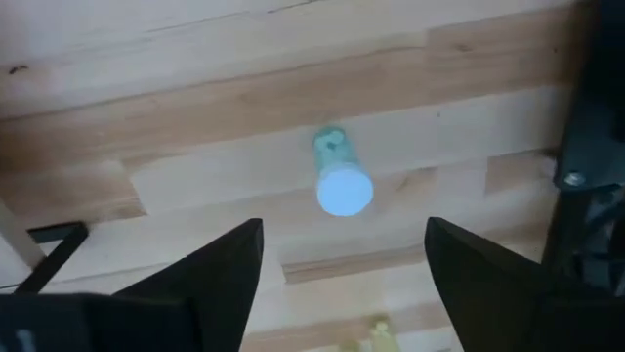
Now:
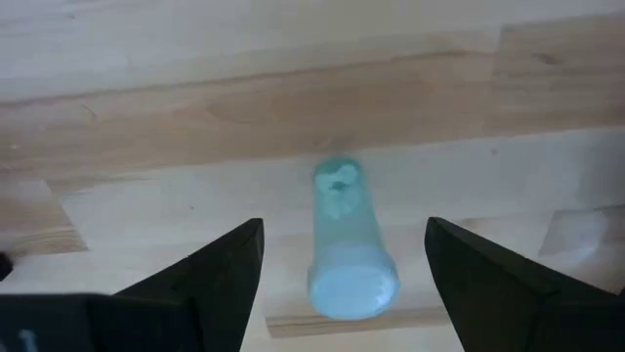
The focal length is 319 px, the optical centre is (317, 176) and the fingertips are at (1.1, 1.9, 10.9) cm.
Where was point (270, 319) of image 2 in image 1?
[286, 266]
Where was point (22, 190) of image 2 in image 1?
[103, 168]
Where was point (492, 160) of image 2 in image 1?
[436, 122]
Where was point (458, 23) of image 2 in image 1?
[398, 29]
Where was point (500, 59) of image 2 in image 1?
[429, 50]
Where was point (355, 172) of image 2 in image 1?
[342, 135]
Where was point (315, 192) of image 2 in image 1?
[315, 151]
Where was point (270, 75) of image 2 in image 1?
[279, 71]
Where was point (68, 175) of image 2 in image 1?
[139, 153]
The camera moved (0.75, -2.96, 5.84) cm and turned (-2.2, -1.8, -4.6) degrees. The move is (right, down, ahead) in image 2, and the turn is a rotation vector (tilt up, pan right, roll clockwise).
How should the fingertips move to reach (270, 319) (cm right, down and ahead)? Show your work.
In image 1: (286, 266)
Lens distortion: small
With the camera's turn undone = (286, 266) rotated by (2.2, 1.8, 4.6) degrees = (290, 250)
Shift in y = 250 - 319 = -69 px
Pixels from centre = 250 - 176 = 74 px
Depth = (focal length * move down - pixels from centre * move ahead) / shift = (319 * (-2.96) - 74 * 5.84) / (-69) = (-944.24 - 432.16) / (-69) = -1376.4 / (-69) = 19.9 cm
Right of the camera = (x - centre x) * depth / focal length = (270 - 317) * 19.9 / 319 = -2.9 cm
Down from the camera = (y - centre y) * depth / focal length = (319 - 176) * 19.9 / 319 = 8.9 cm
From the fingertips = (right, down, depth) - fingertips = (-2.9, 8.9, 19.9) - (1.1, 1.9, 10.9) = (-4.0, 7.0, 9.0) cm
Would the fingertips close on that exact spot? no
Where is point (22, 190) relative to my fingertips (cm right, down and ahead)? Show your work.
In image 1: (103, 168)
Lens distortion: small
With the camera's turn undone = (103, 168) rotated by (2.2, 1.8, 4.6) degrees = (118, 140)
Shift in x = 118 - 22 = 96 px
Pixels from centre = 118 - 317 = -199 px
Depth = (focal length * move right - pixels from centre * move ahead) / shift = (319 * 0.75 - (-199) * 5.84) / 96 = (239.25 - (-1162.16)) / 96 = 1401.41 / 96 = 14.6 cm
Right of the camera: about -13.7 cm
Down from the camera: about 0.7 cm
From the fingertips = (right, down, depth) - fingertips = (-13.7, 0.7, 14.6) - (1.1, 1.9, 10.9) = (-14.8, -1.2, 3.7) cm
Would the fingertips close on that exact spot? no
